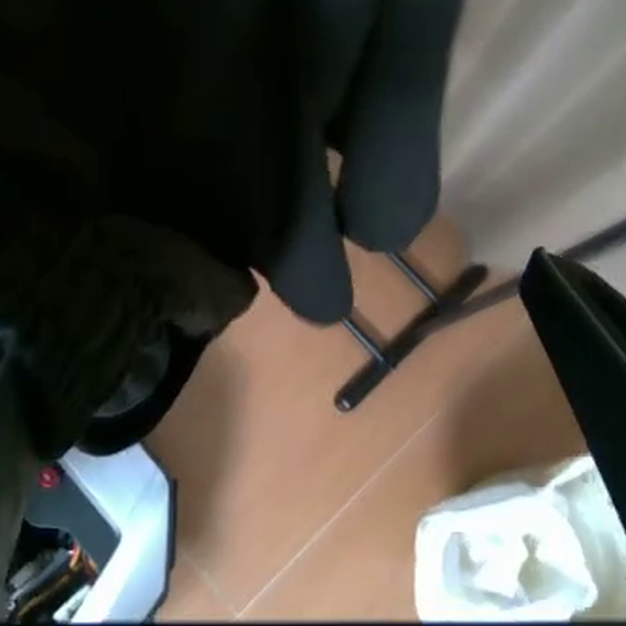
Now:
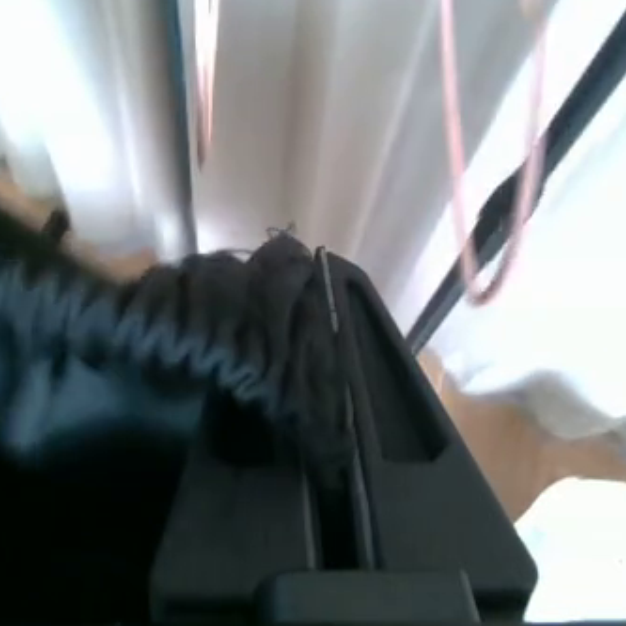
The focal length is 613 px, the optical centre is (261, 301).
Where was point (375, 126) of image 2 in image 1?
[625, 22]
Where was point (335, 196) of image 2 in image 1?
[538, 85]
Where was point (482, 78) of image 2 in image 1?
out of view
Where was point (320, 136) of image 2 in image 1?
[567, 11]
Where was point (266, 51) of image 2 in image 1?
out of view
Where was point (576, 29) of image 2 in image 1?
out of view
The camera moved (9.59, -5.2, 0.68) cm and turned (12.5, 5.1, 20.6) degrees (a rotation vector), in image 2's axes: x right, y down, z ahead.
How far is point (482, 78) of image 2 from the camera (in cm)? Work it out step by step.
Match in image 1: out of view, so can't triangulate
Depth by eye ≈ 61.6 cm
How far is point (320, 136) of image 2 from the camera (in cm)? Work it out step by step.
Match in image 1: (567, 11)
Lens distortion: small
With the camera's turn undone = (567, 11) rotated by (-12.5, -5.1, -20.6) degrees = (396, 98)
Disparity in x = 396 - 320 = 76 px
Pixels from centre = 396 - 261 = 135 px
Depth = (focal length * move right - pixels from centre * move ahead) / disparity = (613 * 9.59 - 135 * 0.68) / 76 = (5878.67 - 91.8) / 76 = 5786.87 / 76 = 76.1 cm
